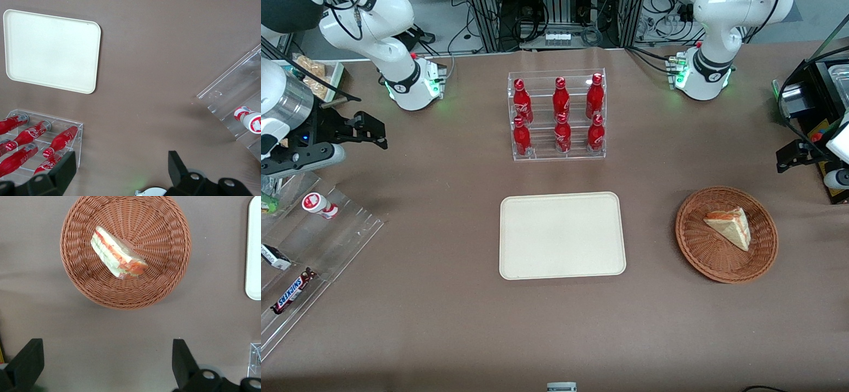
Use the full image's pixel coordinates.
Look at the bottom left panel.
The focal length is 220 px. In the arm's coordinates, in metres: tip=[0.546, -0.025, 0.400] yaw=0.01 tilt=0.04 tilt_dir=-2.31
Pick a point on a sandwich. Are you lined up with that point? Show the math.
Sandwich: pixel (118, 253)
Where the gripper would land: (122, 271)
Gap right in the image ≈ -0.009 m
Gap up in the image ≈ 0.034 m
Image right, in the arm's axes = (cos(yaw), sin(yaw)) = (cos(0.01), sin(0.01)) = (1.000, 0.010)
Image up, in the arm's axes = (-sin(yaw), cos(yaw)) = (-0.010, 1.000)
Move = gap right · image right + gap up · image up = -0.009 · (1.000, 0.010) + 0.034 · (-0.010, 1.000) = (-0.009, 0.034) m
New position = tip + move = (0.546, -0.025) + (-0.009, 0.034) = (0.537, 0.009) m
Length of the move = √((-0.009)² + 0.034²) = 0.035 m
Lined up (within 0.02 m)? 0.035 ≥ 0.02, so no
